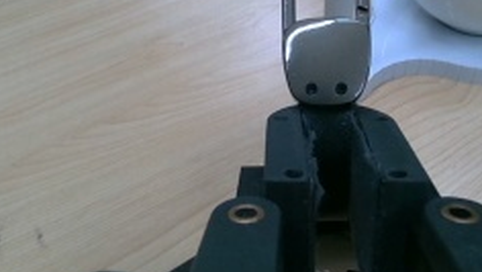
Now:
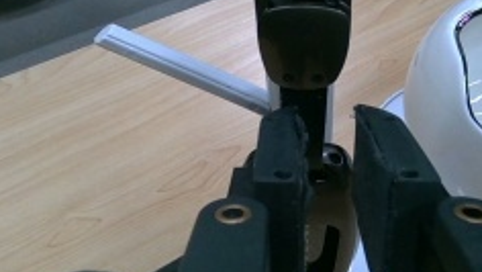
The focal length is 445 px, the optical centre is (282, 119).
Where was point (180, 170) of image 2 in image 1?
[236, 18]
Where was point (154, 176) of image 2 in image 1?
[217, 21]
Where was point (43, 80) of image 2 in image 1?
out of view
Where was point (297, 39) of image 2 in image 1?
moved
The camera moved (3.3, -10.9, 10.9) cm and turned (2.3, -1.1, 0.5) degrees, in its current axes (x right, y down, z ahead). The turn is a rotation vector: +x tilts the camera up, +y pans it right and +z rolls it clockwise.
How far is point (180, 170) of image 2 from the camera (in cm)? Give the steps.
Match in image 1: (236, 18)
Lens distortion: small
With the camera's turn undone = (236, 18) rotated by (-2.3, 1.1, -0.5) degrees = (244, 37)
Disparity in y = 37 − 170 = -133 px
Pixels from centre = 37 − 119 = -82 px
Depth = (focal length × move down − pixels from centre × move ahead) / disparity = (445 × (-10.9) − (-82) × 10.9) / (-133) = (-4850.5 − (-893.8)) / (-133) = -3956.7 / (-133) = 29.7 cm
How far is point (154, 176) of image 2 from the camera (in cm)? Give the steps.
Match in image 1: (217, 21)
Lens distortion: small
With the camera's turn undone = (217, 21) rotated by (-2.3, 1.1, -0.5) degrees = (225, 40)
Disparity in y = 40 − 176 = -136 px
Pixels from centre = 40 − 119 = -79 px
Depth = (focal length × move down − pixels from centre × move ahead) / disparity = (445 × (-10.9) − (-79) × 10.9) / (-136) = (-4850.5 − (-861.1)) / (-136) = -3989.4 / (-136) = 29.3 cm
